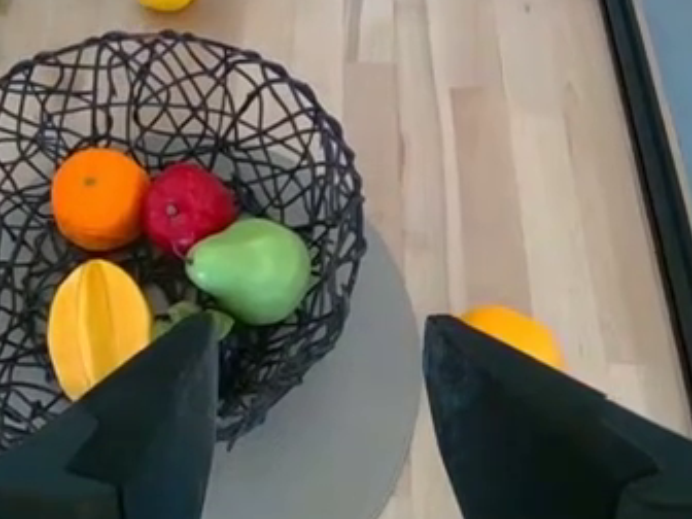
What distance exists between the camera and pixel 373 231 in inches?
21.35

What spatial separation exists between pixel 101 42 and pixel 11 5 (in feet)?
0.722

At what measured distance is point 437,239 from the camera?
1.782 feet

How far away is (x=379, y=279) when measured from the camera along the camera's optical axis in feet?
1.724

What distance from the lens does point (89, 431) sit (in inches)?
2.52

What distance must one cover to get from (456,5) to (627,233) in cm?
26.7

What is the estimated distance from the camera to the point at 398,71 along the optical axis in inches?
24.04

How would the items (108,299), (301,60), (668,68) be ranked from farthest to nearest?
(668,68) > (301,60) > (108,299)

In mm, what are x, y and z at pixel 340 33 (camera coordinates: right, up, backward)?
(-6, 214, -627)

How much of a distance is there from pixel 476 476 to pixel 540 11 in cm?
63.0

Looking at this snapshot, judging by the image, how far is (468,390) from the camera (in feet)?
0.319

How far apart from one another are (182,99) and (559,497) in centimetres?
53.9

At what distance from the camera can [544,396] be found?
81 mm

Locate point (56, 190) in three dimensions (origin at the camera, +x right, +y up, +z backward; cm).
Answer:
(-21.7, 5.1, -47.5)

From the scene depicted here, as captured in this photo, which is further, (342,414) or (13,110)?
(13,110)

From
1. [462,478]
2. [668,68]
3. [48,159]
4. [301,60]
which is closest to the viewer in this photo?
[462,478]

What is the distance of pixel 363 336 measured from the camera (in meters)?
0.505

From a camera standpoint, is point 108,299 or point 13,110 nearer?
point 108,299

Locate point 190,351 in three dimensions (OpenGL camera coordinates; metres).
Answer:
(-0.020, -0.012, -0.085)

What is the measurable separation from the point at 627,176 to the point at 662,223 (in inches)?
2.03

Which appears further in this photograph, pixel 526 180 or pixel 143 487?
pixel 526 180

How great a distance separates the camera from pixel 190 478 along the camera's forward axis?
81mm

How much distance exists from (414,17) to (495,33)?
0.250 ft
